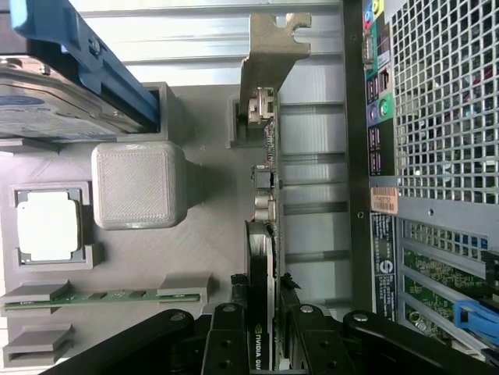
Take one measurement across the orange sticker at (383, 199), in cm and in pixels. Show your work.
True span ≈ 1.7 cm
Edge pixels: (383, 213), (384, 188)
Span in pixels = √((384 - 383)² + (213 - 188)²) = 25 px
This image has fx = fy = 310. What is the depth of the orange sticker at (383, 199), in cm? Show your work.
Depth = focal length · true span / span in pixels = 310 · 1.7 / 25 = 21.1 cm
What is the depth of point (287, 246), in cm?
25.1
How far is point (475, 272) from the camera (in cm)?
13.4
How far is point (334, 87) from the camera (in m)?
0.247
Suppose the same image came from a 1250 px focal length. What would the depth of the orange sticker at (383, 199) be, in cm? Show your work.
Depth = focal length · true span / span in pixels = 1250 · 1.7 / 25 = 85.0 cm
